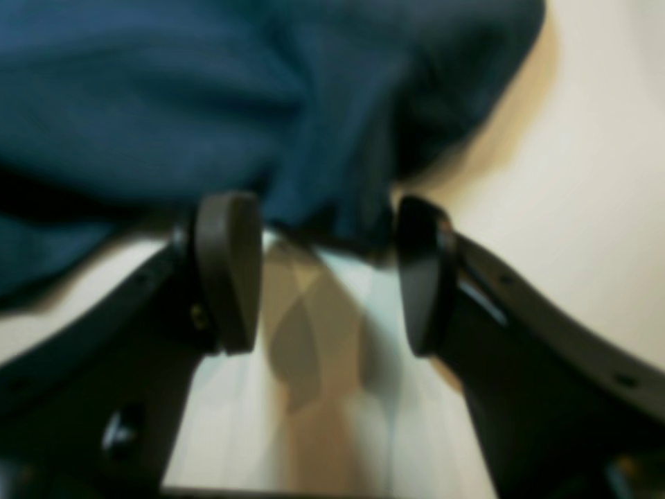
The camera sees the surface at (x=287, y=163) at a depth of 11 centimetres.
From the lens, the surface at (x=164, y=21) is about 12 centimetres away.
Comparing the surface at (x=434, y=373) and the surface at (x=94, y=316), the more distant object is the surface at (x=434, y=373).
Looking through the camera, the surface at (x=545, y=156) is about 12 centimetres away.
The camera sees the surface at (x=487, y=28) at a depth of 11 centimetres.
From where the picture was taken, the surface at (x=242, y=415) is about 12 centimetres away.
